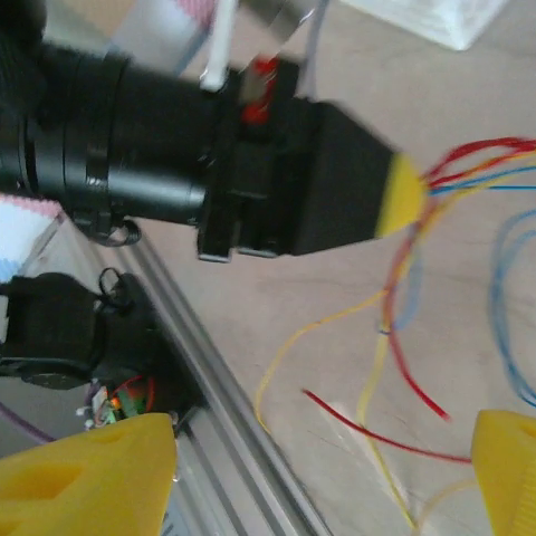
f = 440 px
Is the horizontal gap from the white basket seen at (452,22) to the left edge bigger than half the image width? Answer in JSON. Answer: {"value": "yes"}
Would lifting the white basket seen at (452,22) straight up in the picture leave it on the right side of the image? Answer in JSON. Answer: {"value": "yes"}
